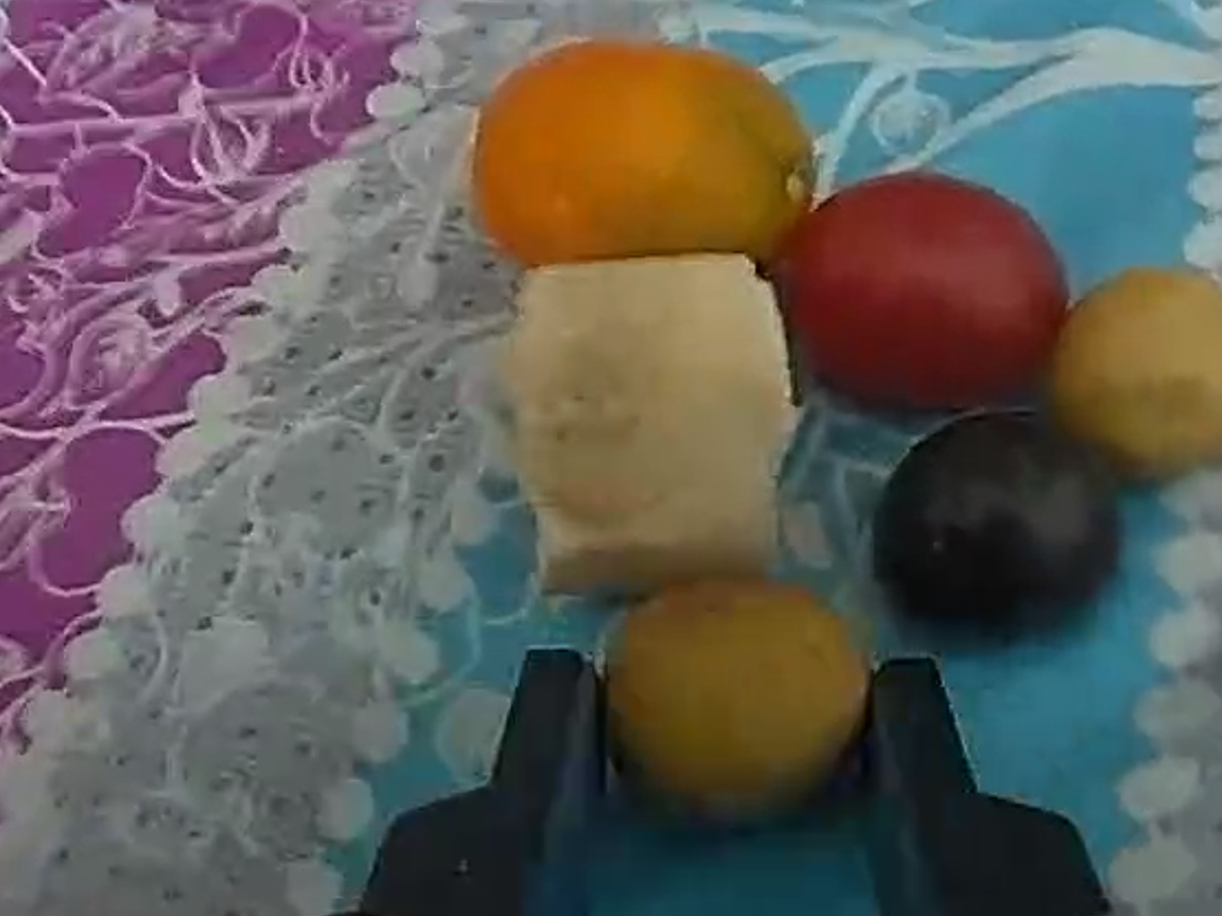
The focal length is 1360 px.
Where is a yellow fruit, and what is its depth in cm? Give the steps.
Pixel: (736, 699)
Edge pixels: (733, 583), (745, 820)
Size in pixels = √((745 - 733)² + (820 - 583)²) = 237 px
Real size ≈ 2.1 cm
Depth = focal length · real size / size in pixels = 1360 · 2.1 / 237 = 12.1 cm
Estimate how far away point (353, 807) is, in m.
0.124
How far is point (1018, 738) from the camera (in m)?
0.124
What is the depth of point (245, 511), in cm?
14.3
